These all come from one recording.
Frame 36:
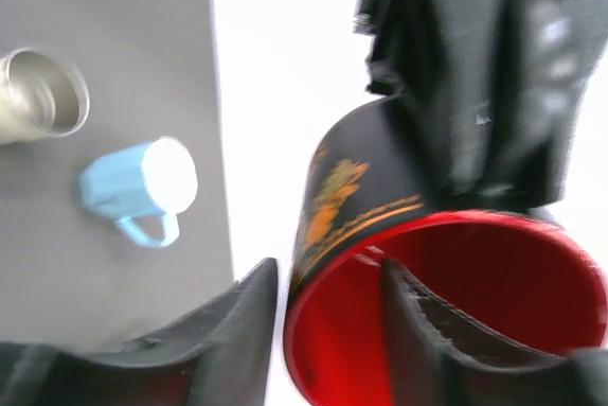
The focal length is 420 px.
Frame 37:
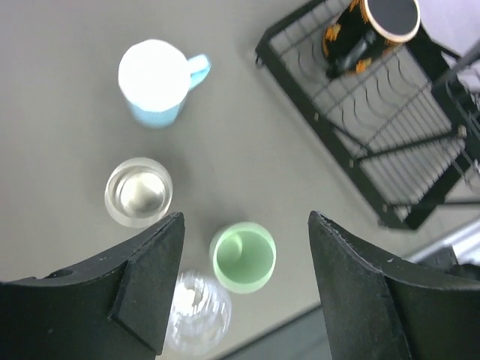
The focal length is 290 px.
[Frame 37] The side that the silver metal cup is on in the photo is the left.
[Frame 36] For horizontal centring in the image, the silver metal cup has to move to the right.
